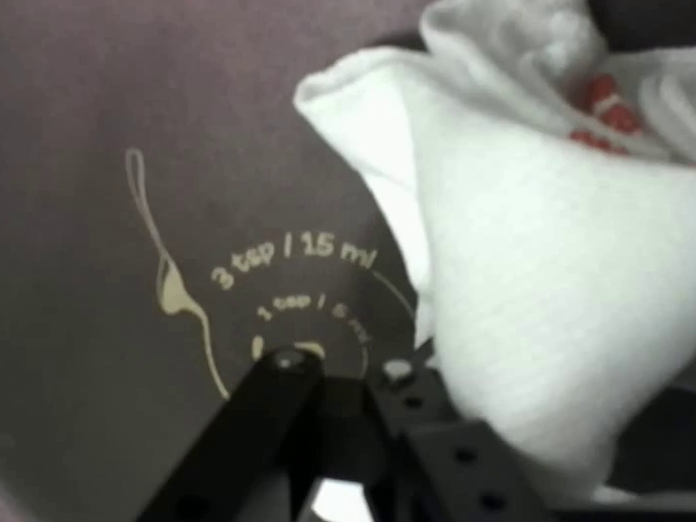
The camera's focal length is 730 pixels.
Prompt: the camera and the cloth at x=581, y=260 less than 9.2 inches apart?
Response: Yes

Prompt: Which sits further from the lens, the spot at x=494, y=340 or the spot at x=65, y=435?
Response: spot at x=65, y=435

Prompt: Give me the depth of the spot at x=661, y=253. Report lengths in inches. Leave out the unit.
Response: 4.2

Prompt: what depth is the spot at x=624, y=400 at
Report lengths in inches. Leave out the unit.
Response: 4.4

